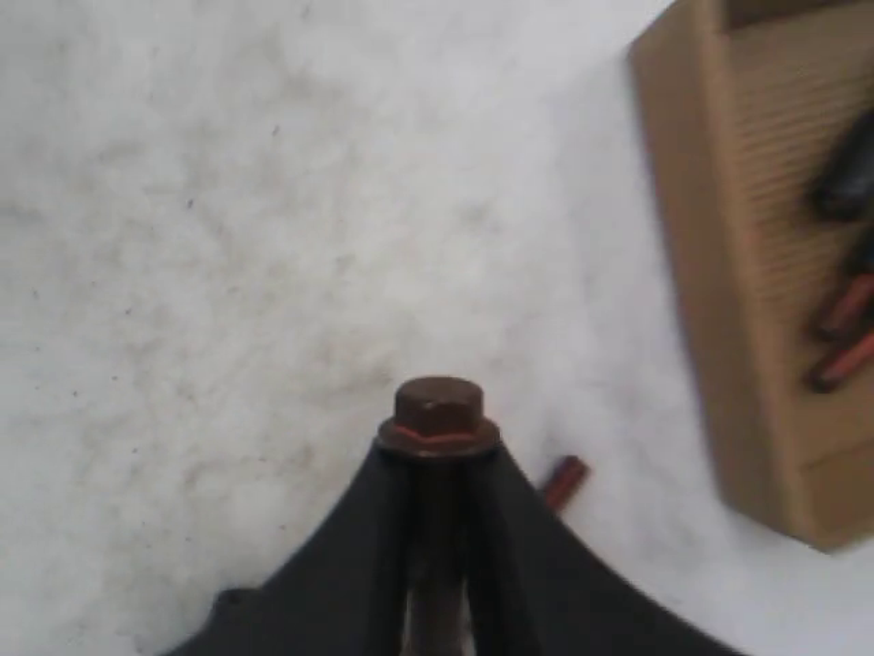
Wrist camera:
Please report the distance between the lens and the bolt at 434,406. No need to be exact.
Its depth is about 10 cm.

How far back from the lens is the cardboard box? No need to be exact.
About 21 cm from the camera.

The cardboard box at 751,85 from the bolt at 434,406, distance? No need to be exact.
The distance is about 17 cm.

